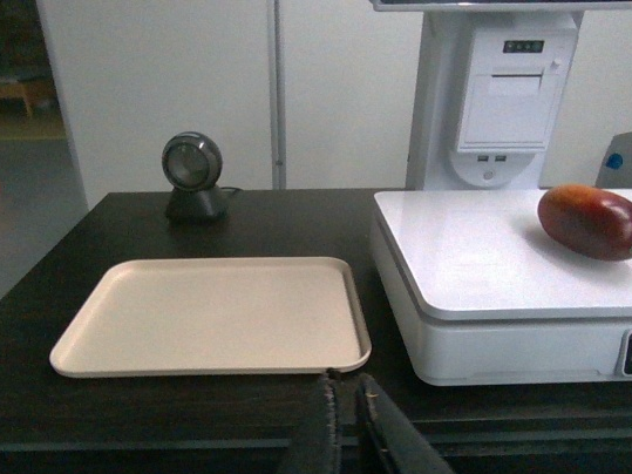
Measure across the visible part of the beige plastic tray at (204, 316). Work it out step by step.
True size: about 30.3 cm
Edges: (73, 319), (361, 313)
Size in pixels = sqrt((361 - 73)^2 + (319 - 313)^2) = 288 px
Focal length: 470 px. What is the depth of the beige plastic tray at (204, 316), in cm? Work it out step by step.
Distance = focal length * true size / size in pixels = 470 * 30.3 / 288 = 49.4 cm
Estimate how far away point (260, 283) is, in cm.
57.1
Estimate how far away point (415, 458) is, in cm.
7.1
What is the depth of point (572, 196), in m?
0.431
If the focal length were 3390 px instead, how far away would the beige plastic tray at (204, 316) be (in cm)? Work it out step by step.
Distance = focal length * true size / size in pixels = 3390 * 30.3 / 288 = 356.7 cm
